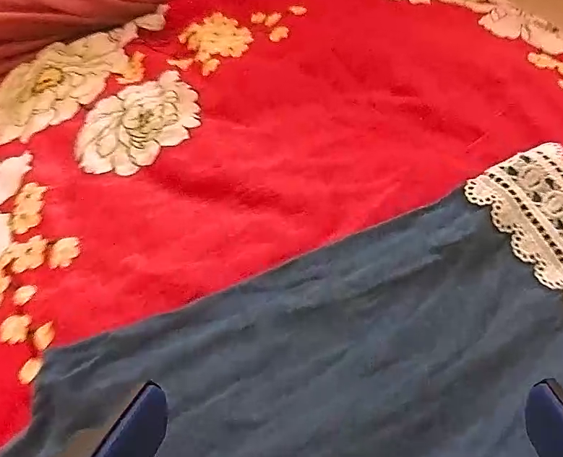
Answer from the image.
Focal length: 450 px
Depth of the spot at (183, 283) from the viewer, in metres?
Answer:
around 0.231 metres
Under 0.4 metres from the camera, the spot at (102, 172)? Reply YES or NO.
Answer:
YES
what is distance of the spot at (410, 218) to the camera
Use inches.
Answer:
around 8.6 inches
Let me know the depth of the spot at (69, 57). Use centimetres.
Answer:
around 41.9 centimetres
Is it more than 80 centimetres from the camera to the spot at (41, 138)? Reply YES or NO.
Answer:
NO
